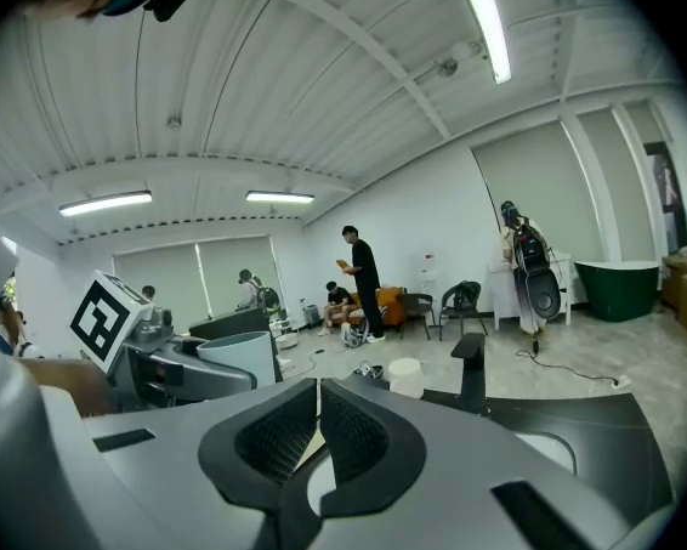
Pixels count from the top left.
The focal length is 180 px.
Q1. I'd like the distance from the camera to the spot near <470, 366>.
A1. approx. 0.30 m

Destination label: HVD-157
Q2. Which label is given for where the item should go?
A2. The item should go to HVD-157.

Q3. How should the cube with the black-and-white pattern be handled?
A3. Hold it gently by its edges so the printed pattern isn't scratched or covered.

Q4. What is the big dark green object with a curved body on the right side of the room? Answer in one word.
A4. Bathtub

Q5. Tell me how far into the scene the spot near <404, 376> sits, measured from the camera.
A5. approx. 0.39 m

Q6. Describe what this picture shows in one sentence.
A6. A wide-angle view past a gripper's dark jaws shows a white room with several people, some chairs, a green tub and a cube with a black-and-white marker on it.

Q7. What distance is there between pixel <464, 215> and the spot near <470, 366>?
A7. approx. 2.79 m

